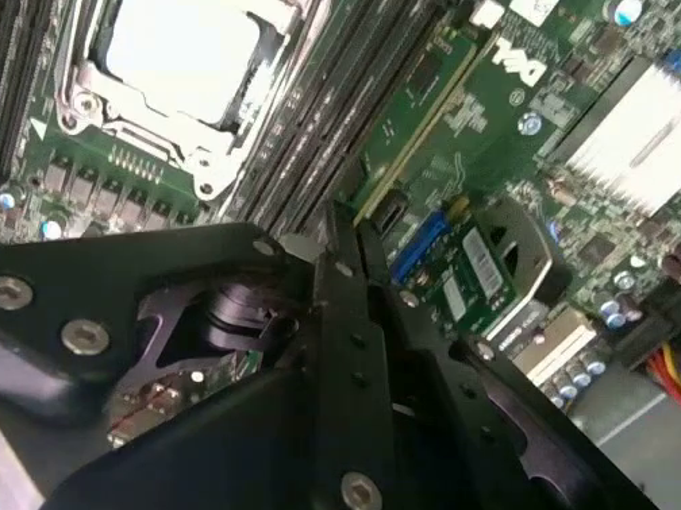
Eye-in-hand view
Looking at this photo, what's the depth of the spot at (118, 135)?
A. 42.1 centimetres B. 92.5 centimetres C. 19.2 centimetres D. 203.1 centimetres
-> C.
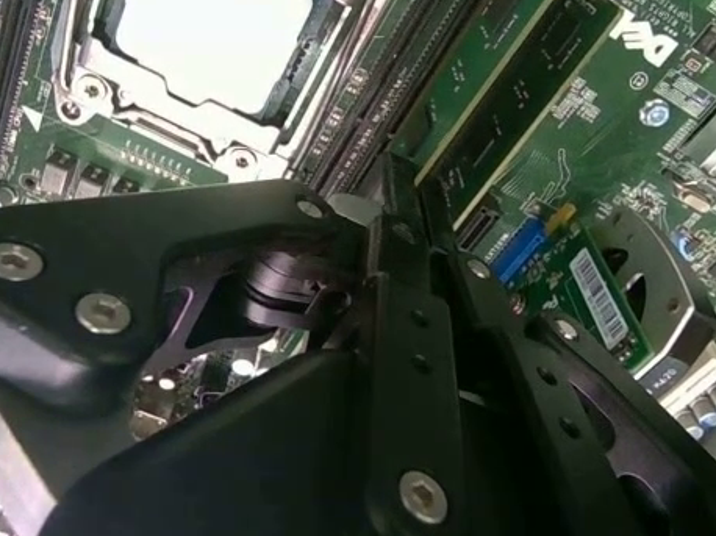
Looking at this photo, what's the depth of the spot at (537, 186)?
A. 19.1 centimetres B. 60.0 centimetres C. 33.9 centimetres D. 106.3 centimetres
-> A.
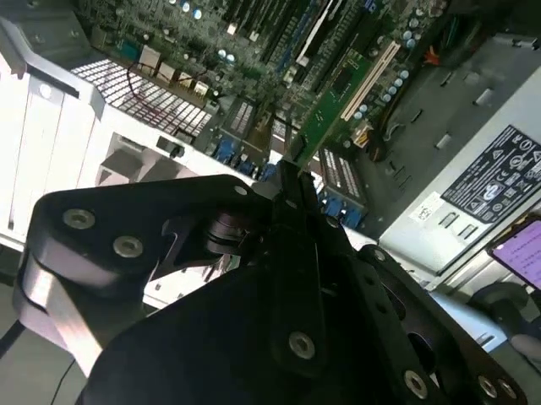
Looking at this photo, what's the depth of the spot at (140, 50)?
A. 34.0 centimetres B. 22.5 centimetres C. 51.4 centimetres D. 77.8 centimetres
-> A.
